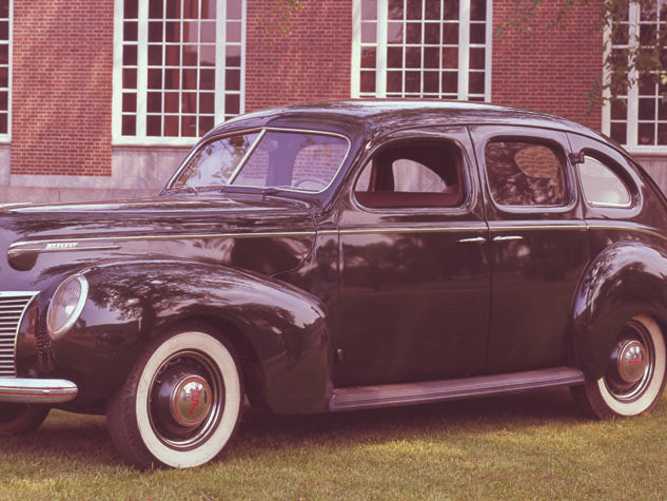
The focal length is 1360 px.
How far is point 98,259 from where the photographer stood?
617 centimetres

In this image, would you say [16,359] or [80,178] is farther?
[80,178]

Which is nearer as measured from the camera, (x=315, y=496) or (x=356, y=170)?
(x=315, y=496)

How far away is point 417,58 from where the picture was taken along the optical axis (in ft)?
78.4

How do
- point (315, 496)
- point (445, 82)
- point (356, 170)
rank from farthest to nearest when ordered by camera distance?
point (445, 82) > point (356, 170) > point (315, 496)

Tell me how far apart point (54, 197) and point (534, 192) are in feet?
58.9

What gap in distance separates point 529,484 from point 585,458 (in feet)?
2.27

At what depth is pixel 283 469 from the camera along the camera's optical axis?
6179mm

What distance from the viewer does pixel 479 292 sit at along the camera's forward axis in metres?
7.19

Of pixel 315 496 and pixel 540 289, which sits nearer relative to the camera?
pixel 315 496

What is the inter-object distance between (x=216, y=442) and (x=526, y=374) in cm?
195

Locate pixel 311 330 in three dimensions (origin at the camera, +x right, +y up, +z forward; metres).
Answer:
(-0.10, -0.38, 6.44)

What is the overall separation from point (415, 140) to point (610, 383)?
1810 millimetres

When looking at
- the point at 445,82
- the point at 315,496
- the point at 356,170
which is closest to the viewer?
the point at 315,496

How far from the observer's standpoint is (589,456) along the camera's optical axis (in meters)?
6.67

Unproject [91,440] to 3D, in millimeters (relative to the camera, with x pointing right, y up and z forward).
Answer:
(-1211, -947, 6806)

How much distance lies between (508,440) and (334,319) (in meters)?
1.16

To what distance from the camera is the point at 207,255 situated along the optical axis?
6.40m

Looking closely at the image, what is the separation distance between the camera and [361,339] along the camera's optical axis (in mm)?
6797

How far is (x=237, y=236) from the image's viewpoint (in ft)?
21.3

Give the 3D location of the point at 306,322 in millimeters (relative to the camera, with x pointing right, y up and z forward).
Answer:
(-129, -337, 6430)

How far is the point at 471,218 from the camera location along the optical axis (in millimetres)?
7210

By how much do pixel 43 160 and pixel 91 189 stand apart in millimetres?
1067
